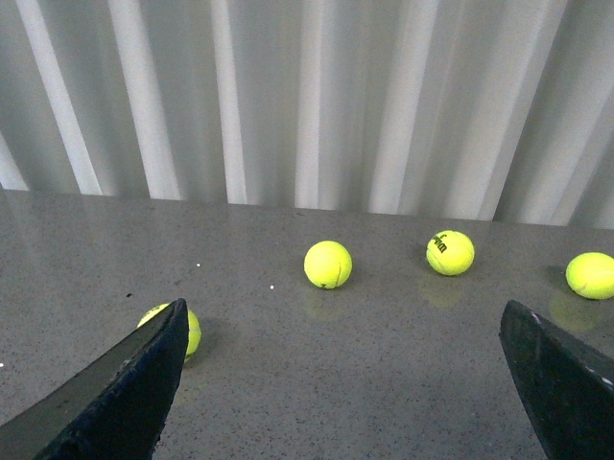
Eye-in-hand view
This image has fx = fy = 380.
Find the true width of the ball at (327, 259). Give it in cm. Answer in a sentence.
A grasp on the ball at (327, 259) requires a jaw opening of about 6.6 centimeters.
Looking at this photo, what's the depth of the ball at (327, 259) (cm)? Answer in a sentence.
As far as I can tell, the ball at (327, 259) is 52.3 centimeters from the camera.
